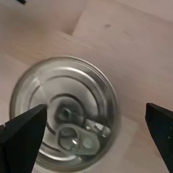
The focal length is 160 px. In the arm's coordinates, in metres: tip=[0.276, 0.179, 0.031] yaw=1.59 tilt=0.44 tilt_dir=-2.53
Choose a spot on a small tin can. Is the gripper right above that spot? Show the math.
Small tin can: pixel (64, 112)
Going straight down, the gripper lands at: (98, 109)
Gap right in the picture: about -0.026 m
Gap up in the picture: about -0.003 m
Picture right, in the arm's axes = (cos(yaw), sin(yaw)) = (cos(1.59), sin(1.59)) = (-0.019, 1.000)
Picture up, in the arm's axes = (-sin(yaw), cos(yaw)) = (-1.000, -0.019)
Move = gap right * picture right + gap up * picture up = -0.026 * (-0.019, 1.000) + (-0.003) * (-1.000, -0.019) = (0.003, -0.026) m
Goal = tip + move = (0.276, 0.179) + (0.003, -0.026) = (0.279, 0.153) m
Length of the move = sqrt(0.003^2 + (-0.026)^2) = 0.026 m
Lined up (within 0.02 m)? 0.026 >= 0.02, so no
